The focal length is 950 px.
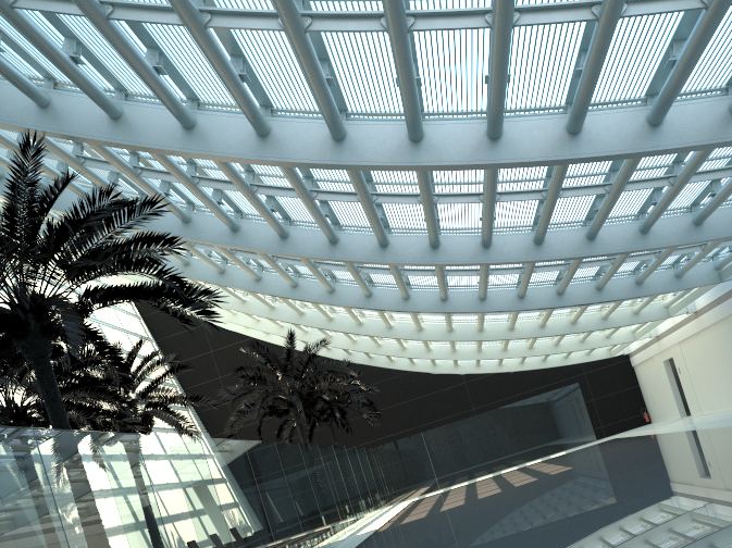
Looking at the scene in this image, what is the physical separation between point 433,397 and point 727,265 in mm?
20457

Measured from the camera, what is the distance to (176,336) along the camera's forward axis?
4406 cm

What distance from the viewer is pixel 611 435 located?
41.1 meters

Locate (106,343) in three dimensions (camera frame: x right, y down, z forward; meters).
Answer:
(-3.98, 1.06, 14.68)

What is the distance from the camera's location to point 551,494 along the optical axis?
1707cm

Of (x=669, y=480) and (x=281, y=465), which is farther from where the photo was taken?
(x=281, y=465)

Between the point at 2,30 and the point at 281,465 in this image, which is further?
the point at 281,465

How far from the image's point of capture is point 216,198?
56.4ft

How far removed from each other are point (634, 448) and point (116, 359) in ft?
49.0

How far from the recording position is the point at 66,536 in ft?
29.3

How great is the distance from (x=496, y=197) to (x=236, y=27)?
6576mm

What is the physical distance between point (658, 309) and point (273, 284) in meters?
12.4

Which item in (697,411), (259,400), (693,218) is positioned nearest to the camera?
(693,218)

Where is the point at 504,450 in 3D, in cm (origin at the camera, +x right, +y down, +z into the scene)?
(596, 752, 4018)

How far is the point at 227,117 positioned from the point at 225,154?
0.46m

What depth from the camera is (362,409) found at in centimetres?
3892

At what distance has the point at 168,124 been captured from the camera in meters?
12.6

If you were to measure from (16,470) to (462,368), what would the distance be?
34213mm

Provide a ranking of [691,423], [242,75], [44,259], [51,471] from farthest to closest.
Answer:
[691,423] → [44,259] → [242,75] → [51,471]

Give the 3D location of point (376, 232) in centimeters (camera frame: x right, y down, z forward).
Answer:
(19, -70, 1706)

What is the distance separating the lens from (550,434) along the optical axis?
132 feet

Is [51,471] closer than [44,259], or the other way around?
[51,471]

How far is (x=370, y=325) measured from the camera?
30300 millimetres
